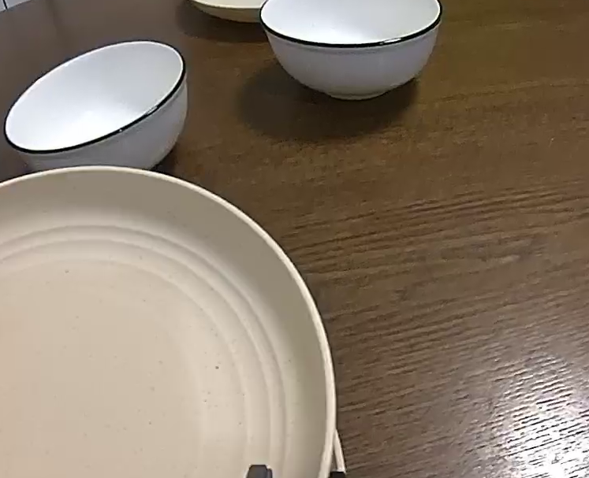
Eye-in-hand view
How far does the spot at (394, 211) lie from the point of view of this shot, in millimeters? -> 311 millimeters
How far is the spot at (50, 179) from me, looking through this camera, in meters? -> 0.199 meters
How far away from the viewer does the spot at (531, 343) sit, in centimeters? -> 24.6 centimeters
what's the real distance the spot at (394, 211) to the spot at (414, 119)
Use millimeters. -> 85 millimeters
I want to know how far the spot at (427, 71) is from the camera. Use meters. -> 0.404 meters
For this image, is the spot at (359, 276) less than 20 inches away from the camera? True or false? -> true
